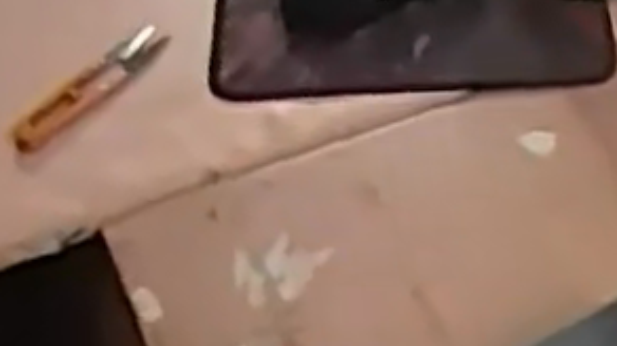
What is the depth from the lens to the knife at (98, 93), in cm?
80.8
